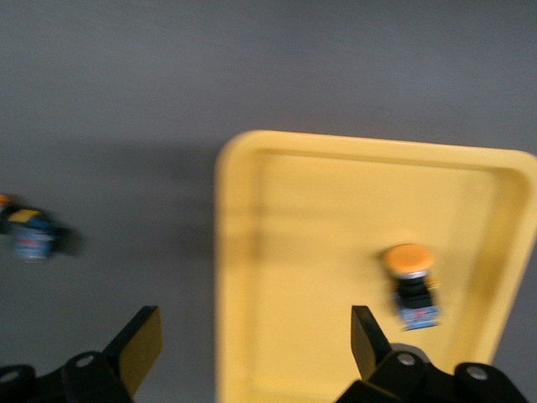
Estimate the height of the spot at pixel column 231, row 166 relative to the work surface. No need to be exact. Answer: 3 cm.
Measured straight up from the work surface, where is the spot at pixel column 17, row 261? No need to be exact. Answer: 0 cm.
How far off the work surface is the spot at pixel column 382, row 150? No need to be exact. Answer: 3 cm.
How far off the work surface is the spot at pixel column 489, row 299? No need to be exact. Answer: 2 cm.
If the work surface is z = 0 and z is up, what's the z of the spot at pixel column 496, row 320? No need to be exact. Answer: 3 cm.
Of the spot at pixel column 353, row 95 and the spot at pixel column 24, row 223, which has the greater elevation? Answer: The spot at pixel column 24, row 223.
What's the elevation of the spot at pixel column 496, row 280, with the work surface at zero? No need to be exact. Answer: 2 cm.
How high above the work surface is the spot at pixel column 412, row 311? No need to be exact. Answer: 3 cm.
